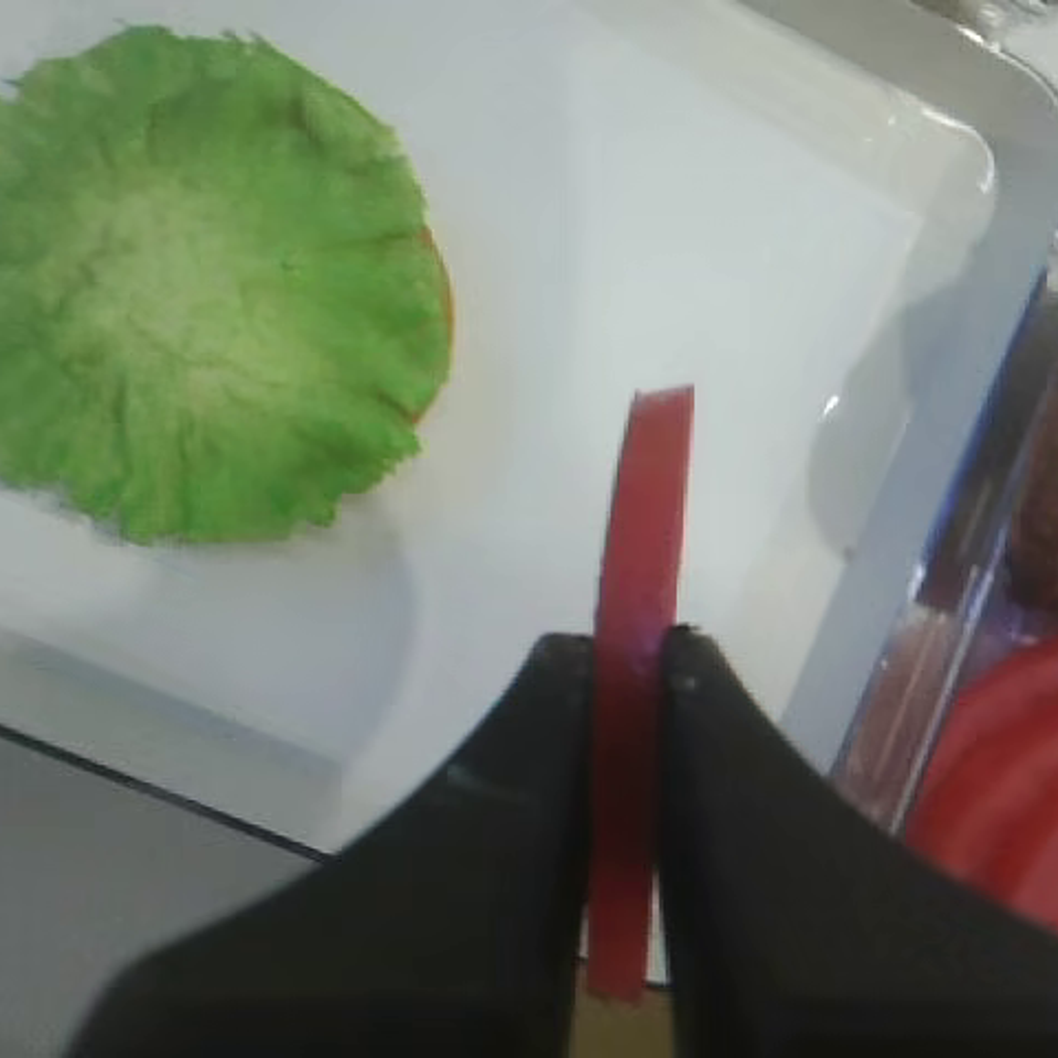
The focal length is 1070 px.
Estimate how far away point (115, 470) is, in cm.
24.9
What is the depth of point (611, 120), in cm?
28.7
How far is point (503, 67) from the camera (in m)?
0.283
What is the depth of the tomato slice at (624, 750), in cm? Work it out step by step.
Physical size ≈ 7.0 cm
Endpoints: (604, 995), (654, 394)
Apparent size = √((654 − 604)² + (995 − 394)²) = 603 px
Distance = focal length × physical size / apparent size = 1070 × 7.0 / 603 = 12.4 cm
